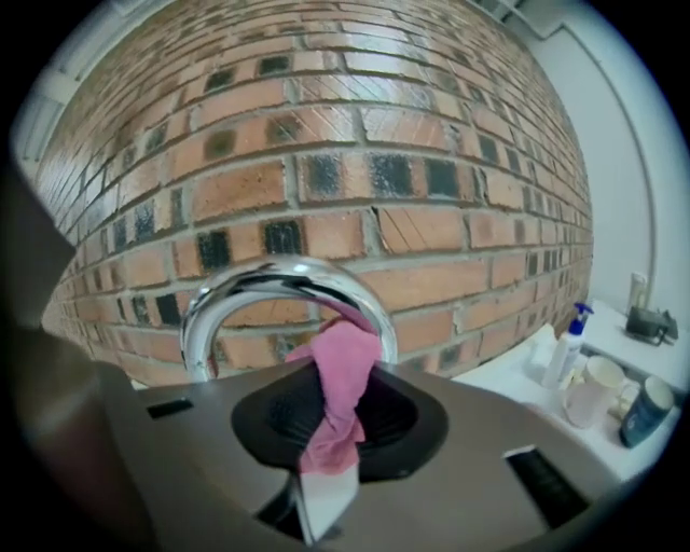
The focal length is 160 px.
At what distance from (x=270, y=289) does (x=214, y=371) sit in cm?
10.3

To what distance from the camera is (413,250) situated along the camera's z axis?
6.74 inches

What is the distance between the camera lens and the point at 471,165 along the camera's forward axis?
161 mm

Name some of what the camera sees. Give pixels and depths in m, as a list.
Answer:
- chrome faucet [232, 291]: 0.068 m

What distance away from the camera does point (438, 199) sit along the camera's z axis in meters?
0.16

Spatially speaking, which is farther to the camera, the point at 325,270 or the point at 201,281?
the point at 201,281

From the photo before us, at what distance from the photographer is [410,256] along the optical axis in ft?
0.56

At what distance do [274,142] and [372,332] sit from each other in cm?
19.6

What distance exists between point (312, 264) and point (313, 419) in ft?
0.30

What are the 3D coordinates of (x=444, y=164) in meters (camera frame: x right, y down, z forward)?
(0.123, -0.134, 0.157)

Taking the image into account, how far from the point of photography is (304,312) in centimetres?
16.9

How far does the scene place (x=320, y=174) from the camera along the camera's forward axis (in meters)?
0.14

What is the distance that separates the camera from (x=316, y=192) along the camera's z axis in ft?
0.49

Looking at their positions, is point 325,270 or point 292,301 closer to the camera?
point 325,270

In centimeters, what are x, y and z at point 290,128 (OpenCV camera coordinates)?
(-5.6, -15.2, 13.2)

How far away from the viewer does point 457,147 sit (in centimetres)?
15.5

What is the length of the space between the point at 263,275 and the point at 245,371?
0.617 feet

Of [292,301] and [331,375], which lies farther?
[292,301]
